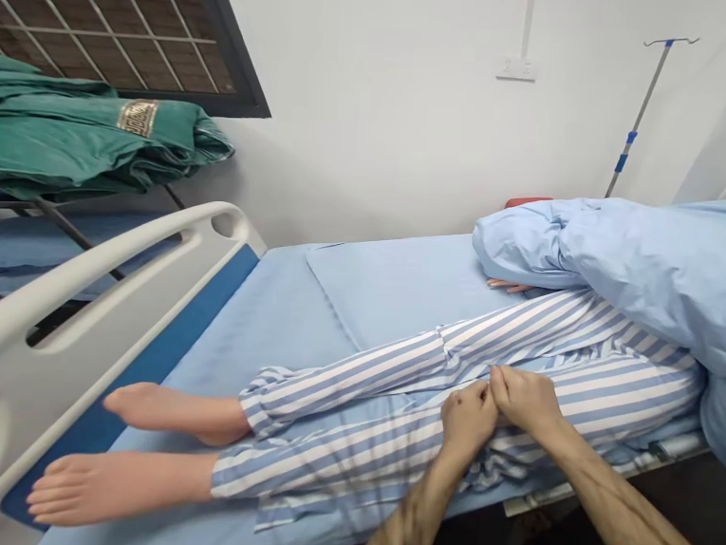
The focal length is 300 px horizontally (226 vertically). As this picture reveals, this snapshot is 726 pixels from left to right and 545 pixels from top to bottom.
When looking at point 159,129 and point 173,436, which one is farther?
point 159,129

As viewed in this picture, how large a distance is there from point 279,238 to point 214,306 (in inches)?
32.47

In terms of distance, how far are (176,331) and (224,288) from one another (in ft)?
0.603

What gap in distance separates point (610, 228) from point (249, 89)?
1.411 m

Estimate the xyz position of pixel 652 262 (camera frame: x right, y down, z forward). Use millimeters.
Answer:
(447, -14, 345)

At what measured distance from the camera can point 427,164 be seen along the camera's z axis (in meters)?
1.272

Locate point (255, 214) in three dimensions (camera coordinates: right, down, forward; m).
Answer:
(-0.451, -0.359, 1.620)

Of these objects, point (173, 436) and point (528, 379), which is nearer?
point (528, 379)

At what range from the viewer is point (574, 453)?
293mm

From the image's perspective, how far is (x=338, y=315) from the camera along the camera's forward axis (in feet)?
2.622

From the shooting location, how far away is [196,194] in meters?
1.540

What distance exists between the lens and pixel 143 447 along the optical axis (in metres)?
0.638

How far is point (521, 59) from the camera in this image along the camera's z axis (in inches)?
36.85

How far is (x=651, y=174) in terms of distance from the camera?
0.985 metres

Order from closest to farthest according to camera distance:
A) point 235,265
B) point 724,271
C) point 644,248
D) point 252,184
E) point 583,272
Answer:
point 724,271 < point 644,248 < point 583,272 < point 235,265 < point 252,184

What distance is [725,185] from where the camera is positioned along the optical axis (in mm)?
844

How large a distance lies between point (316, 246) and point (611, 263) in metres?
0.920

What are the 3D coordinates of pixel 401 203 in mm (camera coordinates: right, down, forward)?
(175, -428, 1403)

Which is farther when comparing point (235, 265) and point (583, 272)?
point (235, 265)

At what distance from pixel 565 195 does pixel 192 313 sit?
154.7 cm

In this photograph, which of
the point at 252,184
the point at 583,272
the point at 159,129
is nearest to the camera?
the point at 583,272

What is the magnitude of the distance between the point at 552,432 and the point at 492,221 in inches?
23.43

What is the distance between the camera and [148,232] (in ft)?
2.513
